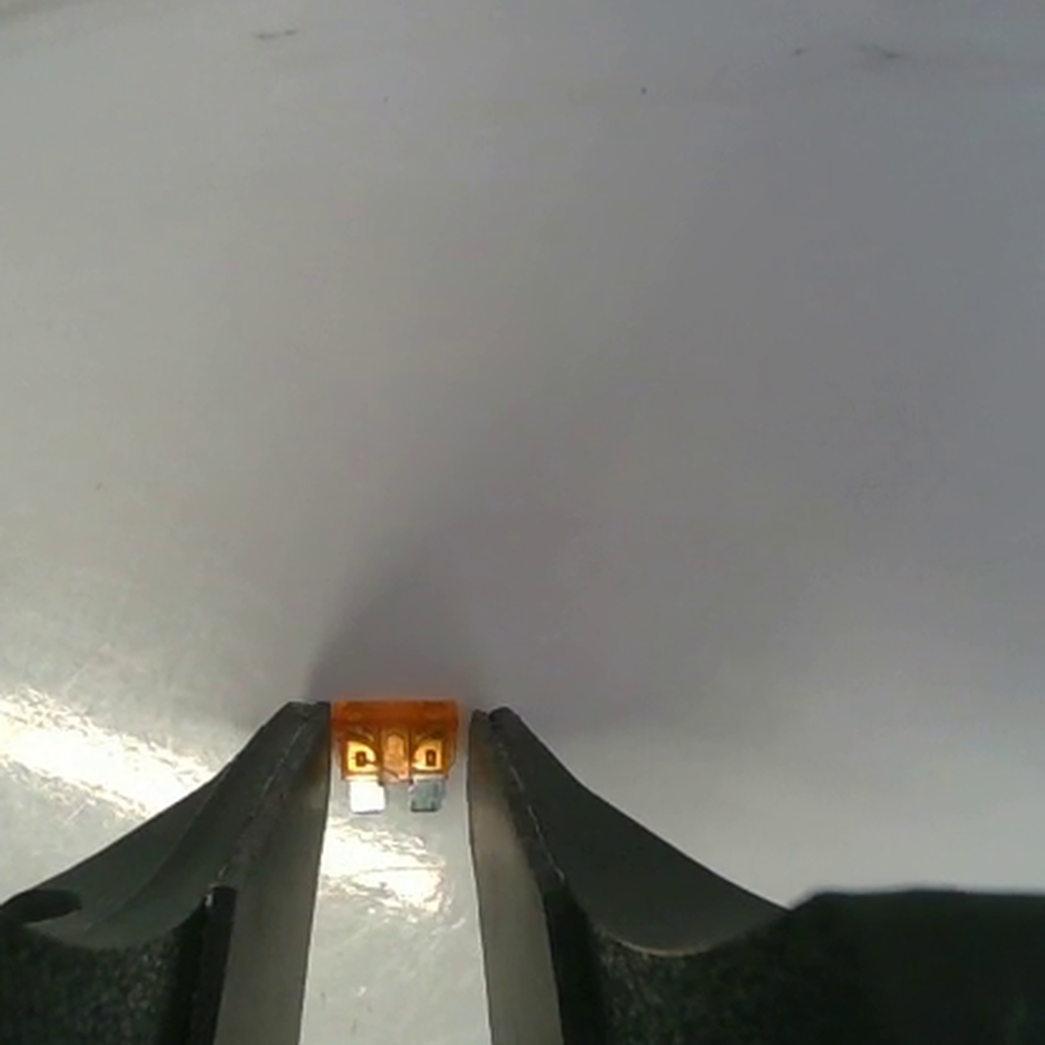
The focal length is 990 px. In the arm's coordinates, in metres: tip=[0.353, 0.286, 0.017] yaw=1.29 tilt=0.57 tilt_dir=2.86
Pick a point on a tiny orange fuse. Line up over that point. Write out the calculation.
Tiny orange fuse: pixel (394, 745)
Going straight down, the gripper lands at: (378, 727)
Error right in the picture ≈ 0.002 m
Error up in the picture ≈ -0.002 m
Picture right, in the arm's axes = (cos(yaw), sin(yaw)) = (cos(1.29), sin(1.29)) = (0.277, 0.961)
Picture up, in the arm's axes = (-sin(yaw), cos(yaw)) = (-0.961, 0.277)
Move = error right × picture right + error up × picture up = 0.002 × (0.277, 0.961) + (-0.002) × (-0.961, 0.277) = (0.002, 0.001) m
Goal = tip + move = (0.353, 0.286) + (0.002, 0.001) = (0.355, 0.287) m
Distance to move = √(0.002² + 0.001²) = 0.002 m
Already lined up (within 0.02 m)? 0.002 < 0.02, so yes
